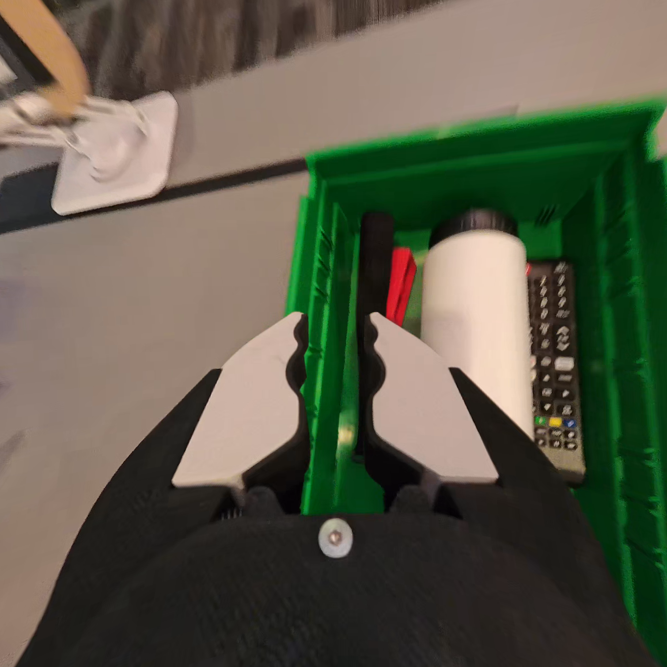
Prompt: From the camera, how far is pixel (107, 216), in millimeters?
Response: Somewhere near 440 mm.

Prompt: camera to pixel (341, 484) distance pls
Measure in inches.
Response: Roughly 10.3 in.

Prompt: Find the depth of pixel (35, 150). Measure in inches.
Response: It's 21.1 in away.

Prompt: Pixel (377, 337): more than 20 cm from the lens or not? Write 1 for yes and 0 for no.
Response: 0

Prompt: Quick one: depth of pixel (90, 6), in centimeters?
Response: Its depth is about 212.7 cm.

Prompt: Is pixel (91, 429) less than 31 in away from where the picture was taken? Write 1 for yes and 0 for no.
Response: 1

